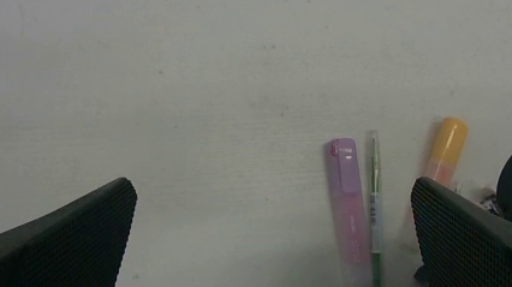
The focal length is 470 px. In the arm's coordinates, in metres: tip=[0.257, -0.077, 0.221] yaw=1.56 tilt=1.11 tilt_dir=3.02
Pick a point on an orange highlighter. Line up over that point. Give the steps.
Orange highlighter: pixel (444, 153)
Going straight down, the gripper lands at: (210, 234)
Offset right in the image ~ 0.190 m
Offset up in the image ~ 0.069 m
Image right, in the arm's axes = (cos(yaw), sin(yaw)) = (cos(1.56), sin(1.56)) = (0.011, 1.000)
Image up, in the arm's axes = (-sin(yaw), cos(yaw)) = (-1.000, 0.011)
Move = offset right * image right + offset up * image up = 0.190 * (0.011, 1.000) + 0.069 * (-1.000, 0.011) = (-0.067, 0.191) m
Goal = tip + move = (0.257, -0.077) + (-0.067, 0.191) = (0.190, 0.114) m
Distance to move = sqrt((-0.067)**2 + 0.191**2) = 0.202 m
Lined up to begin with (within 0.02 m)? 0.202 >= 0.02, so no
